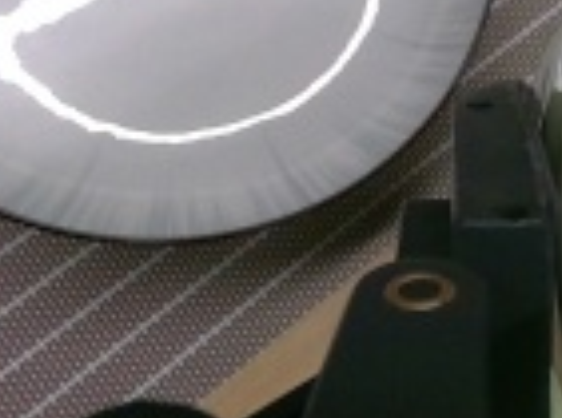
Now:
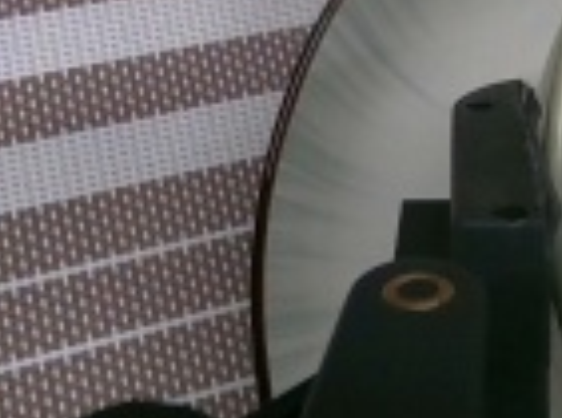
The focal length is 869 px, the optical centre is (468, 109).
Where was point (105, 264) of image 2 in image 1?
out of view
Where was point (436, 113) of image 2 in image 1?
out of view
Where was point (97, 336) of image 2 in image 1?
out of view
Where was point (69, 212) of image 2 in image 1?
out of view
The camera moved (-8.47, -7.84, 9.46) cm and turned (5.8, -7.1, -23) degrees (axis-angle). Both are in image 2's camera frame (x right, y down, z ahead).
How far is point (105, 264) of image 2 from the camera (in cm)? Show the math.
Same point in image 1: out of view, so can't triangulate
Depth: about 14.7 cm
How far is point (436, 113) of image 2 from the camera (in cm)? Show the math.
Same point in image 1: out of view, so can't triangulate
Depth: about 15.7 cm
